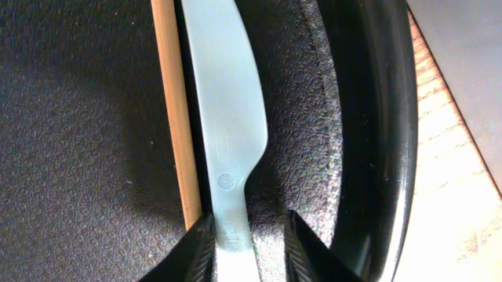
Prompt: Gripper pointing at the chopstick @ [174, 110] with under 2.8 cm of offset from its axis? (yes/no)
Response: no

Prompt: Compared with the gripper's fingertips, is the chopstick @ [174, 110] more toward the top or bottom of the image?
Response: top

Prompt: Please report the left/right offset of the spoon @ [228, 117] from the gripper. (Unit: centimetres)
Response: 0.7 cm to the left

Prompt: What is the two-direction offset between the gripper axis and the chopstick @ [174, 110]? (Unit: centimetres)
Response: 2.6 cm to the left, then 4.3 cm up

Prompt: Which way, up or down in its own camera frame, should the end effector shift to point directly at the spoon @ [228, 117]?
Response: up

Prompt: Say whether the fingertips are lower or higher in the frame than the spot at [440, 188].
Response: lower

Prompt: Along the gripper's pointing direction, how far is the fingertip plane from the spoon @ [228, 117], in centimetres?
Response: about 1.4 cm

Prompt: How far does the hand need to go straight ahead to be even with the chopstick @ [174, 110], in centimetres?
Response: about 1.5 cm

